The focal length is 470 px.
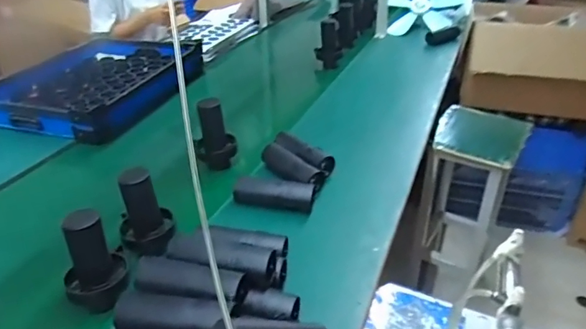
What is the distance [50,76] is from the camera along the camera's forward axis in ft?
5.098

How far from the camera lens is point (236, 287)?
0.652 m

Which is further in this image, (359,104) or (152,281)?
(359,104)

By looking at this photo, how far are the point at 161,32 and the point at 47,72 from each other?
2.105ft

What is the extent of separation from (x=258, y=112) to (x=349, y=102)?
77.9 cm

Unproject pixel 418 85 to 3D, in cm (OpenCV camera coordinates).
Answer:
(47.2, -29.5, 174.9)

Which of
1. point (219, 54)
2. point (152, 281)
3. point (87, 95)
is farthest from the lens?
point (219, 54)

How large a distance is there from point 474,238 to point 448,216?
0.466ft

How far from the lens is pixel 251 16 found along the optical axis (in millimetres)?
2239

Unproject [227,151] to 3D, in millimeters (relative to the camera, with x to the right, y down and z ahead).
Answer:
(-157, -31, 1128)

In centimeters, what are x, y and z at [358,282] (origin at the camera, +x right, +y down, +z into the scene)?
(11.0, 20.0, 79.0)

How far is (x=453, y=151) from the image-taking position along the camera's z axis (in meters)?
1.353

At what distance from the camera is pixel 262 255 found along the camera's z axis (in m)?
0.704

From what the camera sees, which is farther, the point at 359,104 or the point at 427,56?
the point at 427,56

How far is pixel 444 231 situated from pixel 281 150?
996mm

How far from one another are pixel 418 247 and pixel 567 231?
2.732 ft

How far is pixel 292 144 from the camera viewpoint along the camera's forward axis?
3.601 ft

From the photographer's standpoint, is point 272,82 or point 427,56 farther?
point 272,82

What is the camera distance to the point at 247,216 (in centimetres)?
95.1

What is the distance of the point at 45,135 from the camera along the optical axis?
4.042 ft

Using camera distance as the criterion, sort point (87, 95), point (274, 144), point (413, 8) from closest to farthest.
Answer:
point (274, 144)
point (87, 95)
point (413, 8)

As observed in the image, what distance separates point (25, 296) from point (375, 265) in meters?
0.630

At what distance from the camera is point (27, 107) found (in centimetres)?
135.1
